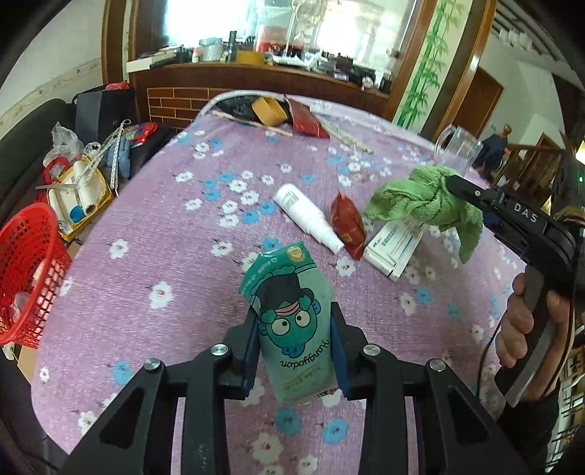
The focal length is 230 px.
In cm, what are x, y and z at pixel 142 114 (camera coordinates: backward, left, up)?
(-81.4, 78.2, 71.8)

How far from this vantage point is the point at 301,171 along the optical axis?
0.329 m

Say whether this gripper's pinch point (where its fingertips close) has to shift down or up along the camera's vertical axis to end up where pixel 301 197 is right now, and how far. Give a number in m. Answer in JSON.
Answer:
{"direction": "up", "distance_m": 0.094}

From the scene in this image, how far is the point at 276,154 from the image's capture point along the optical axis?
34.6 cm

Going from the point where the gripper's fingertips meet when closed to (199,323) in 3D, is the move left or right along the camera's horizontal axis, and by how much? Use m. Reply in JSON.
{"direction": "left", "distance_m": 0.077}

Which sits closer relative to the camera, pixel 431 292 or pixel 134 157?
pixel 431 292

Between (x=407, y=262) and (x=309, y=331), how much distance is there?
0.214 meters

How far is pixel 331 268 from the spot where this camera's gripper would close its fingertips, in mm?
110

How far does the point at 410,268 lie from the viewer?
253mm

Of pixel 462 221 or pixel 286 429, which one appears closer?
pixel 286 429

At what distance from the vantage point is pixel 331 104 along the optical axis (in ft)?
1.778

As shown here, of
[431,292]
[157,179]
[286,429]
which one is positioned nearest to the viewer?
[286,429]

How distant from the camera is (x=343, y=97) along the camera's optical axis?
0.664 m

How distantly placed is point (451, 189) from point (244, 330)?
0.714ft

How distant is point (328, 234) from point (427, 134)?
0.957 meters

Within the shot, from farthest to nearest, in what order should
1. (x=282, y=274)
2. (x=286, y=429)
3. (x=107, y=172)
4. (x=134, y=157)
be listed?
(x=134, y=157)
(x=107, y=172)
(x=286, y=429)
(x=282, y=274)

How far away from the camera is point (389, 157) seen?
443 mm

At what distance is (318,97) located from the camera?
0.679m

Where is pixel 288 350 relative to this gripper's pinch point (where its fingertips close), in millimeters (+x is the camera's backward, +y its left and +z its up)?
(36, 1, -10)

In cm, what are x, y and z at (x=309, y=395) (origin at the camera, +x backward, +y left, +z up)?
(-9.4, -0.9, -7.1)

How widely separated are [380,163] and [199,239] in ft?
1.238

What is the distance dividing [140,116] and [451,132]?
135.1 cm

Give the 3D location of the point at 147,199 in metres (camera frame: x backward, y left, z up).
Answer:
(-0.237, 0.183, 0.066)

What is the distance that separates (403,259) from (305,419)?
0.198m

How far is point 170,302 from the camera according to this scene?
0.571 ft

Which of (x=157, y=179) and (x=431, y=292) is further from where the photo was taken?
(x=157, y=179)

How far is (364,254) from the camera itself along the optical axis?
241 mm
